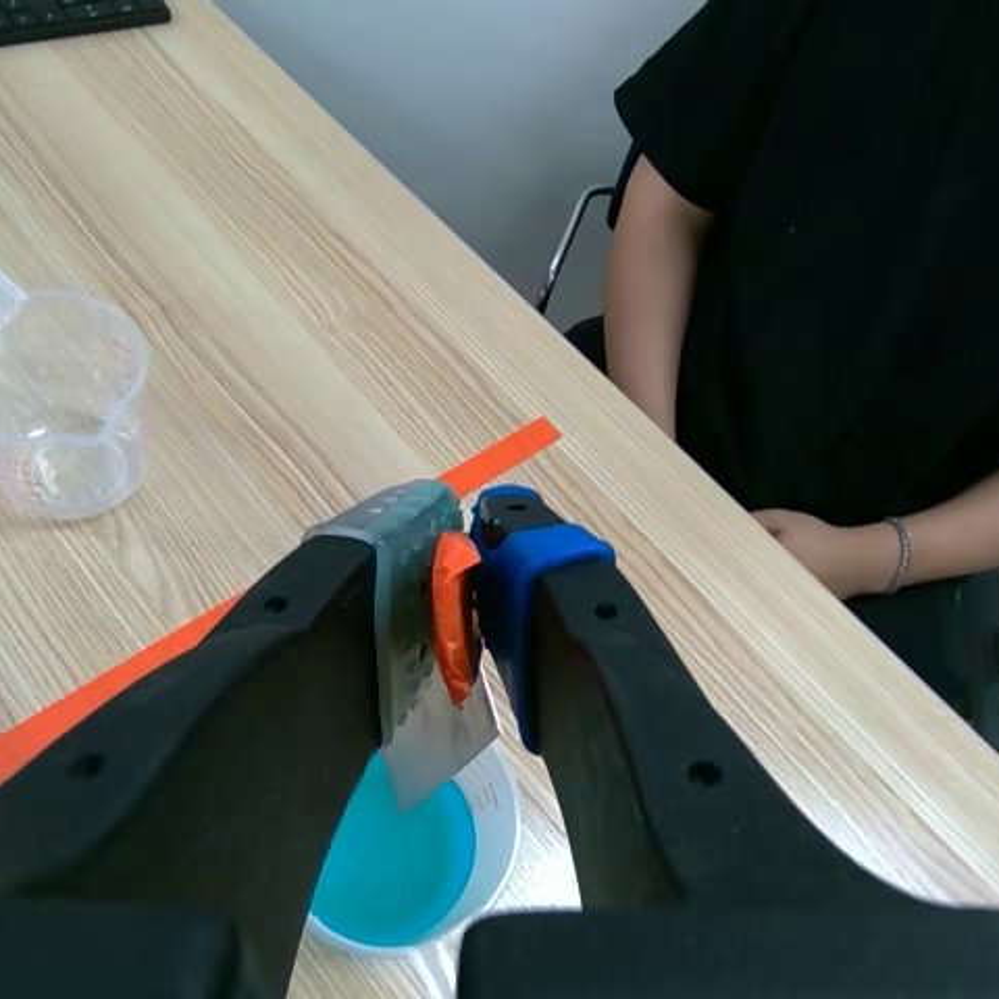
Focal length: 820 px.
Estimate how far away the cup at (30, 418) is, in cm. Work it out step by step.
Physical span: about 11.2 cm
Endpoints: (10, 504), (60, 291)
Apparent span = sqrt((60 - 10)^2 + (504 - 291)^2) = 219 px
Depth = focal length * physical span / apparent span = 820 * 11.2 / 219 = 41.9 cm
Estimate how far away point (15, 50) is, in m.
0.610
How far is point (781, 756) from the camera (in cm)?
45.0
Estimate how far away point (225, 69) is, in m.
0.660
